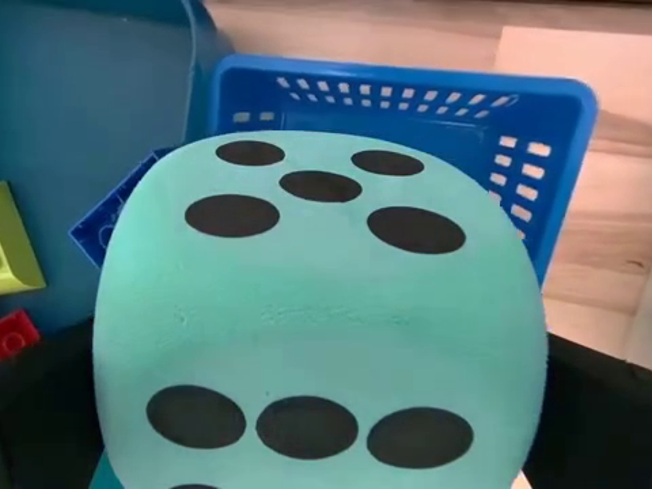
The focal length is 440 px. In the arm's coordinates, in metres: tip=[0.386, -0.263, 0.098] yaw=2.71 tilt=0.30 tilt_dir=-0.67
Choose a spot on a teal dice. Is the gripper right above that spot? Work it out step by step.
Teal dice: at (322, 340)
Spot straight below the gripper: (304, 321)
Offset right in the image ≈ 0.010 m
Offset up in the image ≈ 0.014 m (as if seen from straight overhead; perspective puts the point's pixel below the landing spot)
Image right, in the arm's axes = (cos(yaw), sin(yaw)) = (cos(2.71), sin(2.71)) = (-0.908, 0.418)
Image up, in the arm's axes = (-sin(yaw), cos(yaw)) = (-0.418, -0.908)
Move = offset right * image right + offset up * image up = 0.010 * (-0.908, 0.418) + 0.014 * (-0.418, -0.908) = (-0.015, -0.009) m
Goal = tip + move = (0.386, -0.263) + (-0.015, -0.009) = (0.371, -0.272) m
Length of the move = sqrt((-0.015)^2 + (-0.009)^2) = 0.017 m
Lined up (within 0.02 m)? 0.017 < 0.02, so yes
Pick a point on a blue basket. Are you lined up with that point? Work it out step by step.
Blue basket: at (503, 124)
Spot straight below the gripper: (304, 321)
Offset right in the image ≈ 0.055 m
Offset up in the image ≈ 0.046 m
Image right, in the arm's axes = (cos(yaw), sin(yaw)) = (cos(2.71), sin(2.71)) = (-0.908, 0.418)
Image up, in the arm's axes = (-sin(yaw), cos(yaw)) = (-0.418, -0.908)
Move = offset right * image right + offset up * image up = 0.055 * (-0.908, 0.418) + 0.046 * (-0.418, -0.908) = (-0.069, -0.019) m
Goal = tip + move = (0.386, -0.263) + (-0.069, -0.019) = (0.317, -0.282) m
Length of the move = sqrt((-0.069)^2 + (-0.019)^2) = 0.072 m
Lined up (within 0.02 m)? 0.072 >= 0.02, so no
